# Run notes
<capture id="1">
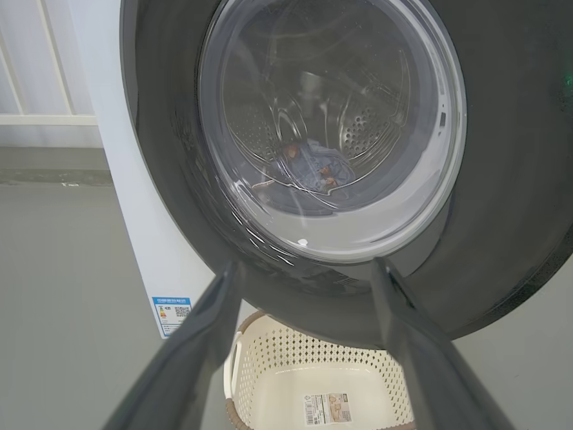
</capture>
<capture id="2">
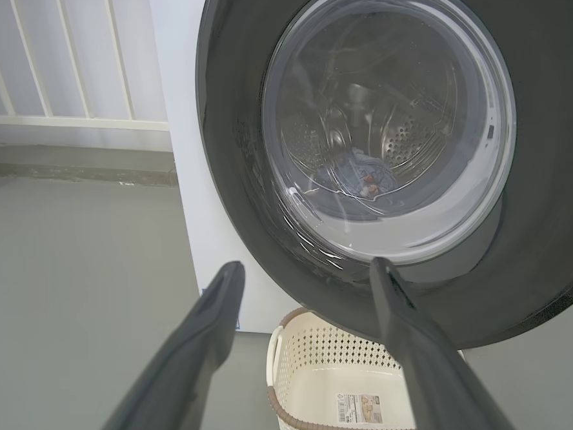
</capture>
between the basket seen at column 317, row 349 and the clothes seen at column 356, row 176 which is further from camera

the basket

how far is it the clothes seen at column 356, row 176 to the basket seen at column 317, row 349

32.9 centimeters

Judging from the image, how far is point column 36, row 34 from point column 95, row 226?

72.8 centimeters

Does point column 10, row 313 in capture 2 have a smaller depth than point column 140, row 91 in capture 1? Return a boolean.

false

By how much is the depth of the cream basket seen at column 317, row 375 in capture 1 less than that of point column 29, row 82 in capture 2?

65.2 centimeters

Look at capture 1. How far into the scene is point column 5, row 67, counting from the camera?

104.1 centimeters

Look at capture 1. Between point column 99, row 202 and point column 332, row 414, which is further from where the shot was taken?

point column 99, row 202

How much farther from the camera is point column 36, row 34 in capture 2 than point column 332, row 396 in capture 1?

59.6 centimeters

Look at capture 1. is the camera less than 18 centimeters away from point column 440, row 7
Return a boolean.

false

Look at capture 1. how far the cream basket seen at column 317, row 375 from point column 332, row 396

4.6 centimeters

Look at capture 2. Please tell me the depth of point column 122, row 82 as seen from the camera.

113.7 centimeters

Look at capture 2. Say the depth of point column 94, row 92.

120.0 centimeters

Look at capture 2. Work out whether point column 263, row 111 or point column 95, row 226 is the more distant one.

point column 95, row 226

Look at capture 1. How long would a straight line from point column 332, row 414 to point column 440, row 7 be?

57.6 centimeters

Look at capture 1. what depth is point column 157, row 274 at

52.2 centimeters

